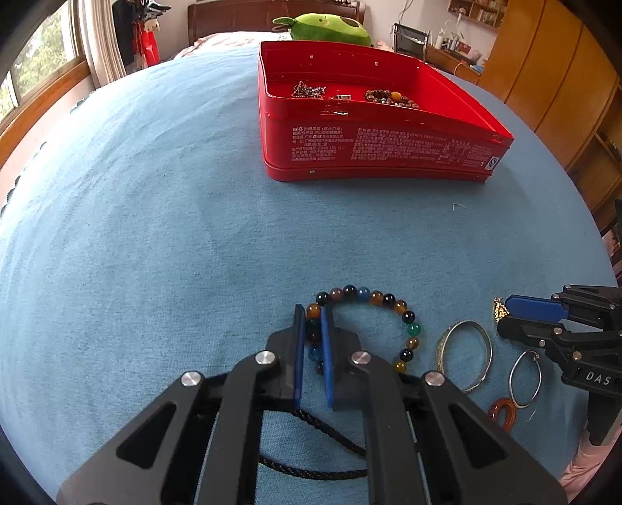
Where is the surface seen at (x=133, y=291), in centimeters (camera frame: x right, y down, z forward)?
(-11.3, 2.3, 11.9)

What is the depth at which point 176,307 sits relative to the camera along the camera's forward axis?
119 millimetres

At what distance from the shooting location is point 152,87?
0.907ft

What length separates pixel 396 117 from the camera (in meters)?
0.135

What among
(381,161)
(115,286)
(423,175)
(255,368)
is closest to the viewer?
(255,368)

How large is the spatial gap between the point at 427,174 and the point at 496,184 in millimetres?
122

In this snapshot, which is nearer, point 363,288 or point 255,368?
point 255,368

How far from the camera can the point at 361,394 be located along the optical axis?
0.068 m

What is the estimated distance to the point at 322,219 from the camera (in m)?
0.159

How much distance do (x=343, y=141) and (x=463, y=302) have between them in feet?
0.456

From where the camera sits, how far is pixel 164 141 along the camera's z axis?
0.190 meters

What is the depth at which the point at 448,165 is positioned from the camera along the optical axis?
183 millimetres

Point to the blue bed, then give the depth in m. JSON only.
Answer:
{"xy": [156, 233], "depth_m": 0.140}

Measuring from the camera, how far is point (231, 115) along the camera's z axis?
0.215 meters

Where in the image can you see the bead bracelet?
(373,323)

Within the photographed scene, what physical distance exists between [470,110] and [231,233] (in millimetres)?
306

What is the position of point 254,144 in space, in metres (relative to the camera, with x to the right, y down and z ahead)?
(-0.052, -0.099, 0.192)

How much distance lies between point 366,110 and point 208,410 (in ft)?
0.563

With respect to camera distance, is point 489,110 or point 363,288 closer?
point 363,288
